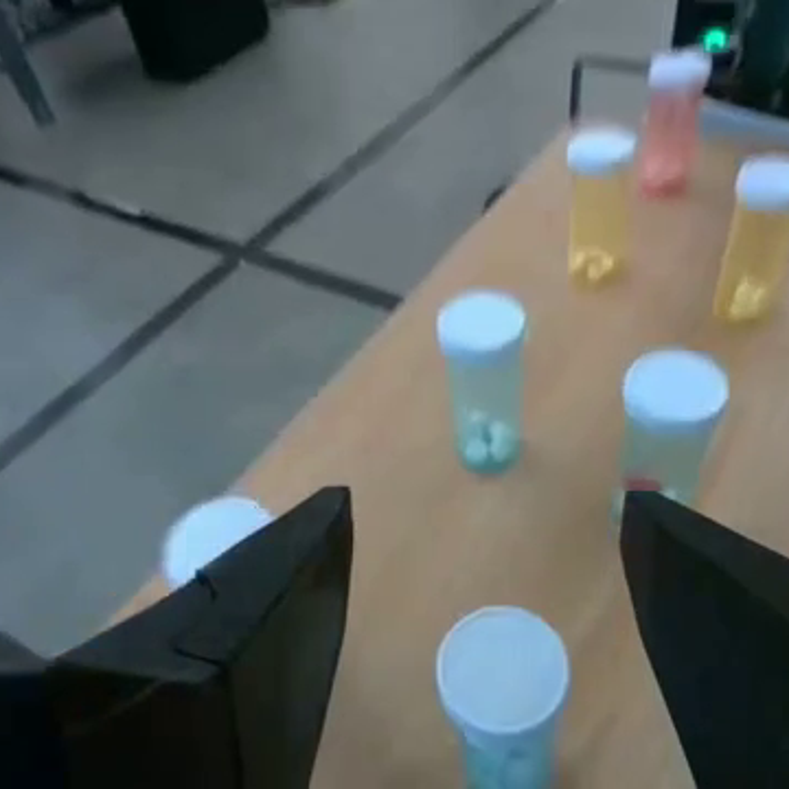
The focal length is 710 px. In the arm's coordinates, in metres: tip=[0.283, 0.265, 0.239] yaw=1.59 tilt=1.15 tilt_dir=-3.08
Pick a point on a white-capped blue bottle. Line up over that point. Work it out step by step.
White-capped blue bottle: pixel (500, 691)
Spot straight below the gripper: (515, 688)
Offset right in the picture ~ -0.003 m
Offset up in the picture ~ -0.001 m
Picture right, in the arm's axes = (cos(yaw), sin(yaw)) = (cos(1.59), sin(1.59)) = (-0.019, 1.000)
Picture up, in the arm's axes = (-sin(yaw), cos(yaw)) = (-1.000, -0.019)
Move = offset right * picture right + offset up * picture up = -0.003 * (-0.019, 1.000) + (-0.001) * (-1.000, -0.019) = (0.001, -0.003) m
New position = tip + move = (0.283, 0.265) + (0.001, -0.003) = (0.284, 0.262) m
Distance to move = sqrt(0.001**2 + (-0.003)**2) = 0.003 m
Already lined up (within 0.02 m)? 0.003 < 0.02, so yes
